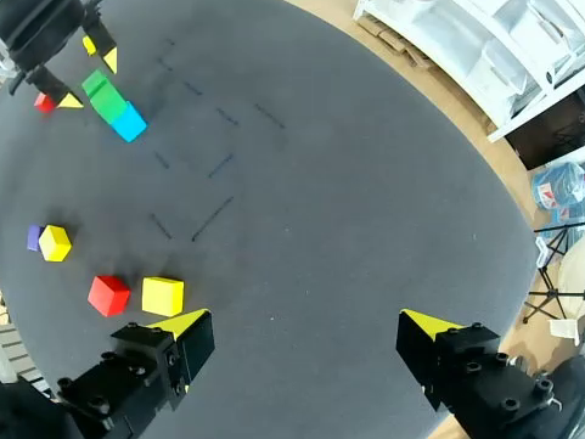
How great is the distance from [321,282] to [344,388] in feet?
0.385

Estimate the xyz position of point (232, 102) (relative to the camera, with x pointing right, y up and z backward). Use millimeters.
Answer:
(-68, 130, -262)

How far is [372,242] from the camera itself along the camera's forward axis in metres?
0.244

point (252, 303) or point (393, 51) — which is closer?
point (252, 303)

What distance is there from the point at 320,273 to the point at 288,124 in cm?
15.5

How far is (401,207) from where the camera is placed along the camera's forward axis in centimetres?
25.1

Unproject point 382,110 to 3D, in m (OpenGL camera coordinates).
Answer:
(0.103, 0.130, -0.270)

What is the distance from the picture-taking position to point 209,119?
257 millimetres

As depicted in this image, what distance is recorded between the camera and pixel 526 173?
1.076 meters

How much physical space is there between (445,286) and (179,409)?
325mm

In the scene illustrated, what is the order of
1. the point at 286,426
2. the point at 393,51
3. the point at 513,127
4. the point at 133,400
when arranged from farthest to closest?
the point at 393,51
the point at 513,127
the point at 286,426
the point at 133,400

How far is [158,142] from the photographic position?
251 millimetres

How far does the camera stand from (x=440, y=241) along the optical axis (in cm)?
24.8

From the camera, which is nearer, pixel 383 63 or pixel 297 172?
pixel 297 172

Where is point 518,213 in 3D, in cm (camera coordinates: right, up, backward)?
(31.9, 1.1, -26.1)

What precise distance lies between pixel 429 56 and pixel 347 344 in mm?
1420

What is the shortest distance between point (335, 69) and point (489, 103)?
1.278 meters

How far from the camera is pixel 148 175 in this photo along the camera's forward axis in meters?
0.244

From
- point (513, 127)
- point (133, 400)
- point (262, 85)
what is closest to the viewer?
point (133, 400)

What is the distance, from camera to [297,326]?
0.227 m

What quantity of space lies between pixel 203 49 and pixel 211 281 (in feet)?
0.963

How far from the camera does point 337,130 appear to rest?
0.261 meters

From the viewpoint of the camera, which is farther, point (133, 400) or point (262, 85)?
point (262, 85)
